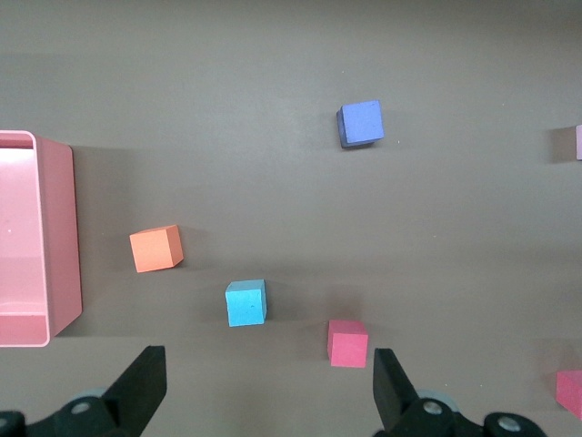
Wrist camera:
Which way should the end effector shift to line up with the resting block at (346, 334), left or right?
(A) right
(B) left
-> (A) right
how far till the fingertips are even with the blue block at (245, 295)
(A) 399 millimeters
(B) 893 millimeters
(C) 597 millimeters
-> (A) 399 millimeters
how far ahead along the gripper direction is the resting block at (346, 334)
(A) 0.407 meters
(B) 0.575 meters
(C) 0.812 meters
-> (A) 0.407 meters
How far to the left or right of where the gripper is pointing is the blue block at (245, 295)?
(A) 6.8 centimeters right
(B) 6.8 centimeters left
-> (B) 6.8 centimeters left
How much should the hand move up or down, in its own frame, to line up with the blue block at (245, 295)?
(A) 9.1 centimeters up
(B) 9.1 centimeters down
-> (B) 9.1 centimeters down
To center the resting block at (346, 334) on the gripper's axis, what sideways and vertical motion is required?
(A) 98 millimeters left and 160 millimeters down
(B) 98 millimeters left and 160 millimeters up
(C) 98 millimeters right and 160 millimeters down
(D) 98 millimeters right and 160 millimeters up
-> (C) 98 millimeters right and 160 millimeters down
